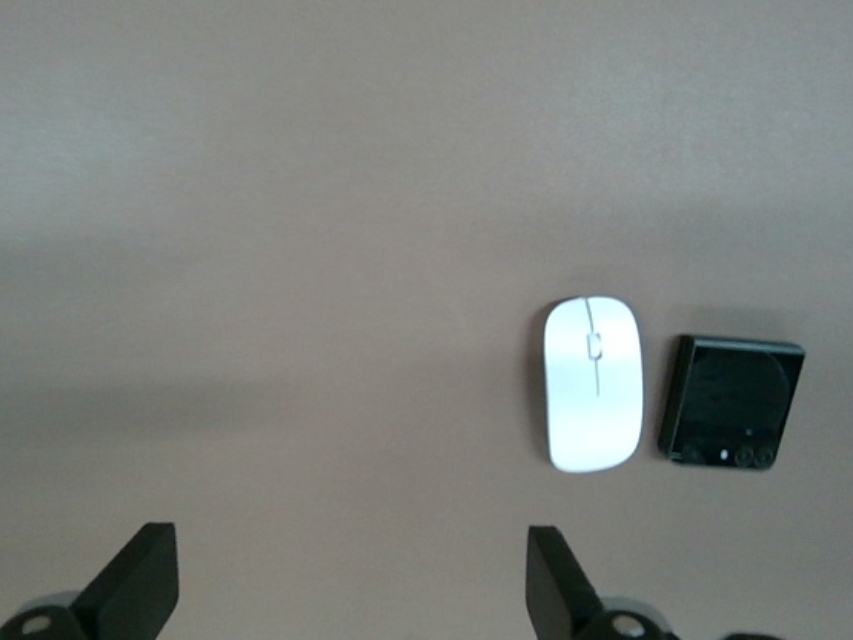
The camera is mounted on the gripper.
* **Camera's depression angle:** 76°
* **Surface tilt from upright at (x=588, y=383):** 87°
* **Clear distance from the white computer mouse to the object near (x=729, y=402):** 0.02m
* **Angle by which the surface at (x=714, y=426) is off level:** 2°
